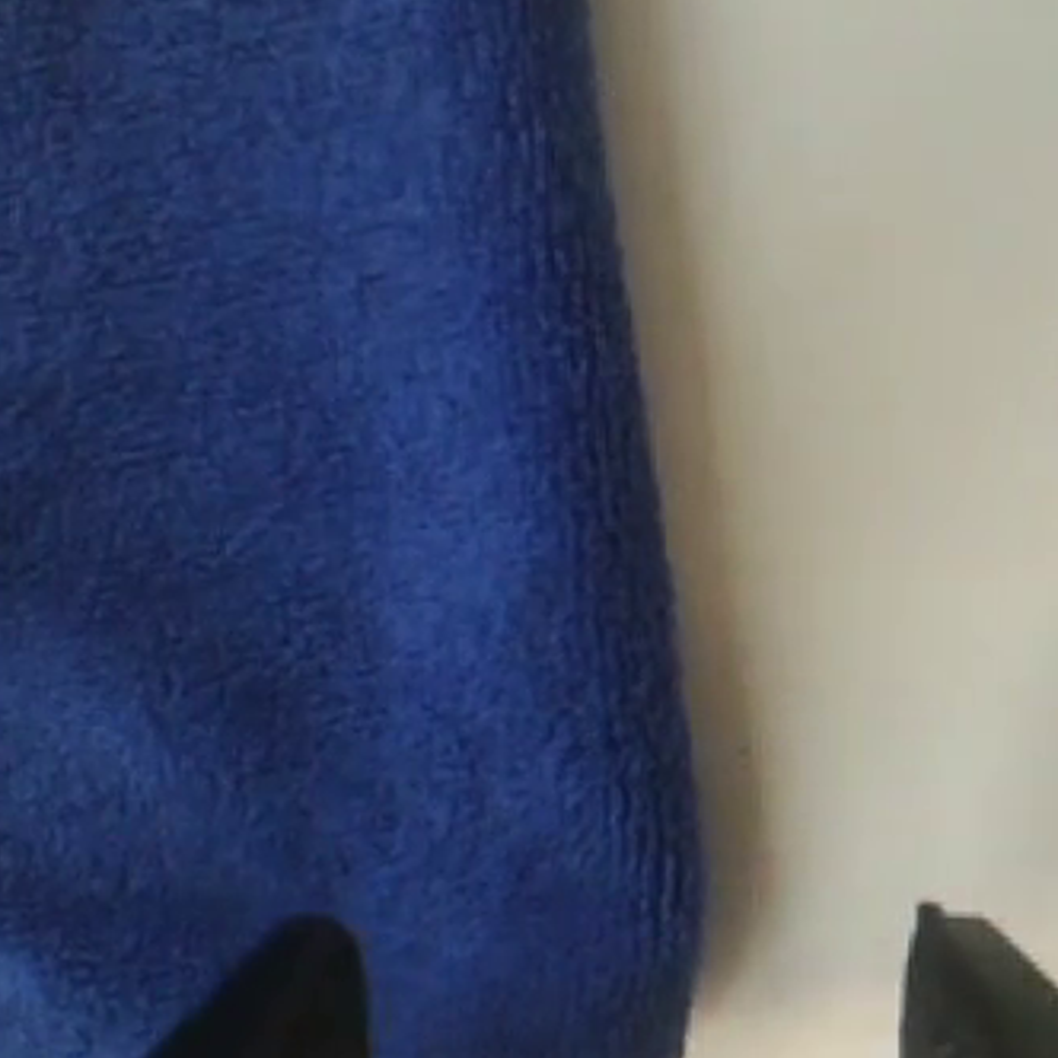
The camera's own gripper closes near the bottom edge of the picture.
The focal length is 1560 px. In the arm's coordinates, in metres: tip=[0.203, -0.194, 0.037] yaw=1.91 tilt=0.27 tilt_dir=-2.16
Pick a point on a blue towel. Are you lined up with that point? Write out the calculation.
Blue towel: at (129, 552)
Where the gripper would land: (656, 962)
Gap right in the image ≈ -0.050 m
Gap up in the image ≈ 0.033 m
Image right, in the arm's axes = (cos(yaw), sin(yaw)) = (cos(1.91), sin(1.91)) = (-0.333, 0.943)
Image up, in the arm's axes = (-sin(yaw), cos(yaw)) = (-0.943, -0.333)
Move = gap right × image right + gap up × image up = -0.050 × (-0.333, 0.943) + 0.033 × (-0.943, -0.333) = (-0.014, -0.058) m
New position = tip + move = (0.203, -0.194) + (-0.014, -0.058) = (0.189, -0.252) m
Length of the move = √((-0.014)² + (-0.058)²) = 0.060 m
Lined up (within 0.02 m)? 0.060 ≥ 0.02, so no
